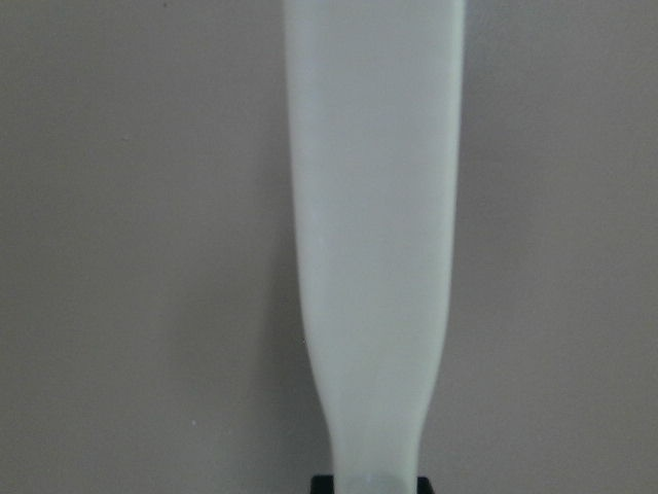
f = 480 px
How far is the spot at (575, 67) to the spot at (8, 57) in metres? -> 0.390
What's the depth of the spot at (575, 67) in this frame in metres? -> 0.311
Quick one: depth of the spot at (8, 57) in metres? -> 0.336
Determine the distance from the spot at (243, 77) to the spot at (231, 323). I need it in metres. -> 0.169
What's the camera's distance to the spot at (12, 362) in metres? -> 0.340
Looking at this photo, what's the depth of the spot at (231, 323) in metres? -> 0.329
